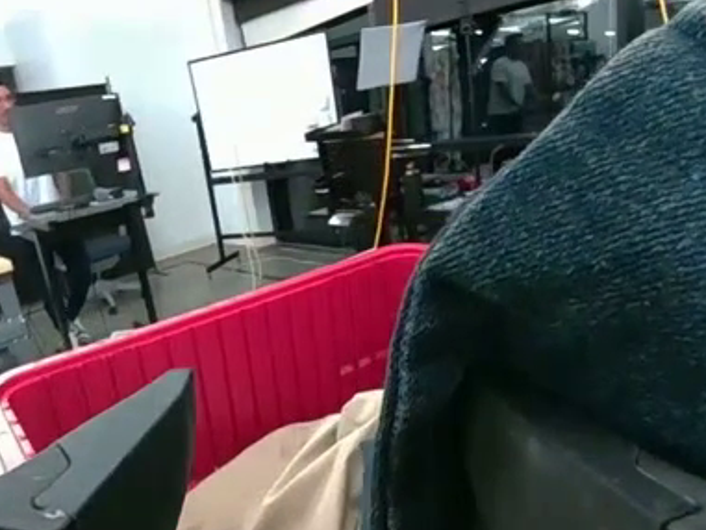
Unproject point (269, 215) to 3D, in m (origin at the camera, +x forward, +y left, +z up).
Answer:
(3.192, 0.452, 0.260)

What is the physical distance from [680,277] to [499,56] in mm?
3152

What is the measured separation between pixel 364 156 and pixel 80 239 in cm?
140.3

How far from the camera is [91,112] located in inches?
109.20

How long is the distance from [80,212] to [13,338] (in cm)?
88.7

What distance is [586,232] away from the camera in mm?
86

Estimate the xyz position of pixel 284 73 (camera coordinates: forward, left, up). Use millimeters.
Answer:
(2963, 344, 937)

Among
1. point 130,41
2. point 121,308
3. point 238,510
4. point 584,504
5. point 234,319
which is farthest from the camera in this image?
point 130,41

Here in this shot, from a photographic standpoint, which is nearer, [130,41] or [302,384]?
[302,384]

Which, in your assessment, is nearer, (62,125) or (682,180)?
(682,180)

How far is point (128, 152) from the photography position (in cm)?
288.1

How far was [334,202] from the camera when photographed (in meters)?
2.212

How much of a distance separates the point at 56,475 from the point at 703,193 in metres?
0.086

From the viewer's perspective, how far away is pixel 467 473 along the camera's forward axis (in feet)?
0.328

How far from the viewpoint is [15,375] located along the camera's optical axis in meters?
0.502

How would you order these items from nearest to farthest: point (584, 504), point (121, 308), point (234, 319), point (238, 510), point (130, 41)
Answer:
point (584, 504) → point (238, 510) → point (234, 319) → point (121, 308) → point (130, 41)

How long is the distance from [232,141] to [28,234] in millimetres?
1116

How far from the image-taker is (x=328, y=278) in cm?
71.0

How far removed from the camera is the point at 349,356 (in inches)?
29.07

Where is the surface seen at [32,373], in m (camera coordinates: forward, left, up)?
(0.509, 0.292, -0.098)

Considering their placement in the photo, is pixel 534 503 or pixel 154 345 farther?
pixel 154 345

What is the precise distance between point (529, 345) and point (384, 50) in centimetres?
289.4

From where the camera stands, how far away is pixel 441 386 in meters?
0.096
